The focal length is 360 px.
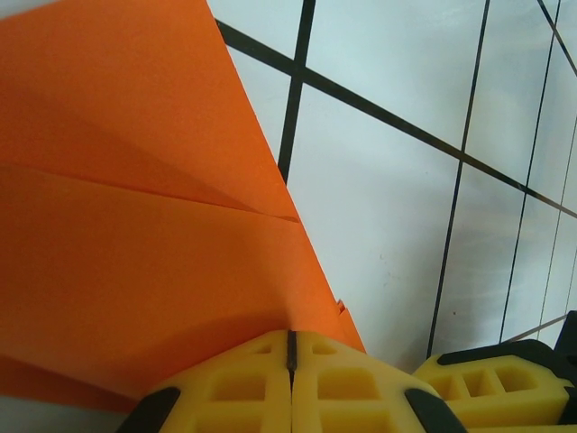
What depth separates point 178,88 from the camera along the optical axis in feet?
0.22

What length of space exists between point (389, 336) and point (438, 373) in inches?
0.83

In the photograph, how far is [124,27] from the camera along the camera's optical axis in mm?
61

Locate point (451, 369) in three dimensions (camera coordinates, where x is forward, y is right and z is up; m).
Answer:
(0.129, 0.060, -0.055)

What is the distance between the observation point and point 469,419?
4.37 inches

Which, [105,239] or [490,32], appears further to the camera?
[490,32]

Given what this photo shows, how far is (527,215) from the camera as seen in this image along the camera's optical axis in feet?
0.76

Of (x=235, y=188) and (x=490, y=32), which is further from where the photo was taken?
(x=490, y=32)

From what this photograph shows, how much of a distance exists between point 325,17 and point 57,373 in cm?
9.8

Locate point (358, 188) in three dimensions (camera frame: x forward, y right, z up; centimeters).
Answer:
(11.0, 2.2, 0.9)

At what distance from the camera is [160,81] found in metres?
0.07

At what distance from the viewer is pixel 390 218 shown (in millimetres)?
124

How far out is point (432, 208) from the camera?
143 millimetres

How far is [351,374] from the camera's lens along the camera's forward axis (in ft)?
0.23

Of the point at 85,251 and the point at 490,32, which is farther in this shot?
the point at 490,32

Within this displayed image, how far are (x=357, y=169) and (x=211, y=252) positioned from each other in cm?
5.3

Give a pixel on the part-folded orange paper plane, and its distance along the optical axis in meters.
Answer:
(135, 225), 0.067 meters

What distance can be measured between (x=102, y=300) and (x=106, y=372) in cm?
1.4
